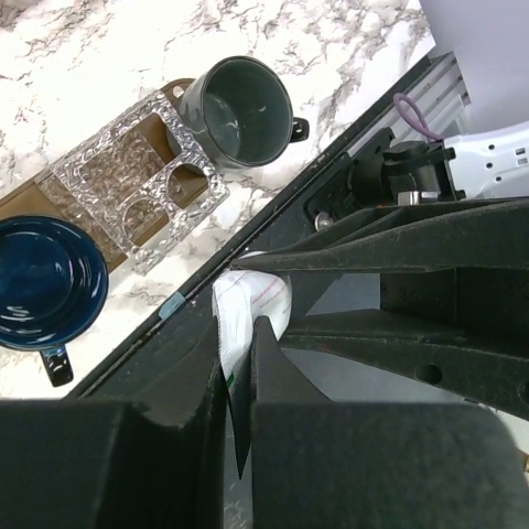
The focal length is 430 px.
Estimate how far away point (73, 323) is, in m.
0.303
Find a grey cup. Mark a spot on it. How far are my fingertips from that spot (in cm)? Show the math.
Where the fingertips would meet: at (243, 324), depth ≈ 14.9 cm
Grey cup: at (243, 99), depth ≈ 41.3 cm
Ahead = object depth − fingertip depth = 41.3 − 14.9 = 26.4 cm
Right of the fingertips ≈ -1.2 cm
Down from the fingertips ≈ -18.2 cm
Distance = √(ahead² + right² + down²) = √(26.4² + (-1.2)² + (-18.2)²) = 32.1 cm
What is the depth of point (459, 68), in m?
0.711
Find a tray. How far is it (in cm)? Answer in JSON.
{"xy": [22, 204], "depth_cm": 34.3}
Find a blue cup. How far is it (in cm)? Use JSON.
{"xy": [31, 281], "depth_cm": 34.4}
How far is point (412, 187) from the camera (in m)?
0.479
